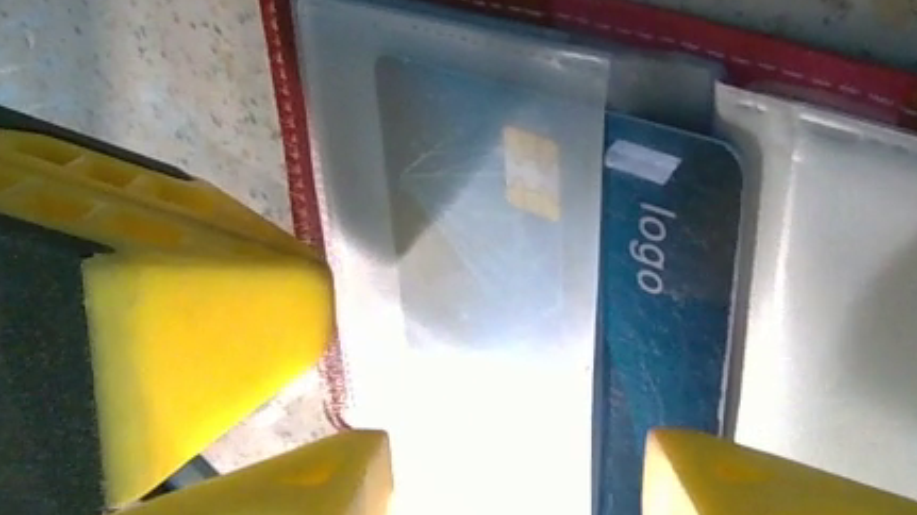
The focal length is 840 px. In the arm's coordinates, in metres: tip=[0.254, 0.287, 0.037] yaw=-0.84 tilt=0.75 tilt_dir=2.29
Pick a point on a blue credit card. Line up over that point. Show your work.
Blue credit card: pixel (671, 347)
Going straight down, the gripper lands at: (617, 387)
Error right in the image: about 0.007 m
Error up in the image: about 0.010 m
Image right, in the arm's axes = (cos(yaw), sin(yaw)) = (cos(-0.84), sin(-0.84)) = (0.667, -0.745)
Image up, in the arm's axes = (-sin(yaw), cos(yaw)) = (0.745, 0.667)
Move = error right * image right + error up * image up = 0.007 * (0.667, -0.745) + 0.010 * (0.745, 0.667) = (0.012, 0.001) m
New position = tip + move = (0.254, 0.287) + (0.012, 0.001) = (0.266, 0.288) m
Length of the move = sqrt(0.012^2 + 0.001^2) = 0.012 m
Lined up before the move (within 0.02 m)? 0.012 < 0.02, so yes
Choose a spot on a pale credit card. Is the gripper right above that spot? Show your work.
Pale credit card: pixel (481, 205)
Going straight down, the gripper lands at: (617, 387)
Error right in the image: about -0.022 m
Error up in the image: about 0.019 m
Image right, in the arm's axes = (cos(yaw), sin(yaw)) = (cos(-0.84), sin(-0.84)) = (0.667, -0.745)
Image up, in the arm's axes = (-sin(yaw), cos(yaw)) = (0.745, 0.667)
Move = error right * image right + error up * image up = -0.022 * (0.667, -0.745) + 0.019 * (0.745, 0.667) = (-0.001, 0.029) m
New position = tip + move = (0.254, 0.287) + (-0.001, 0.029) = (0.253, 0.316) m
Length of the move = sqrt((-0.001)^2 + 0.029^2) = 0.029 m
Lined up (within 0.02 m)? 0.029 >= 0.02, so no
